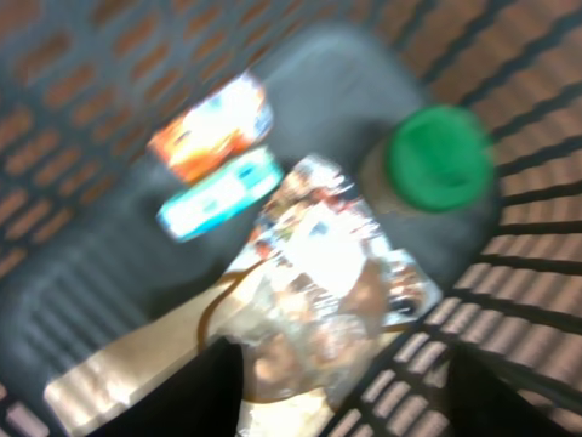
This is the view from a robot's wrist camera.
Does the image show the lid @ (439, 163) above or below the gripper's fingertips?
above
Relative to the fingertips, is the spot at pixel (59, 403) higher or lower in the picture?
lower
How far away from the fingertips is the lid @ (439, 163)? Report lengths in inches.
7.0 inches
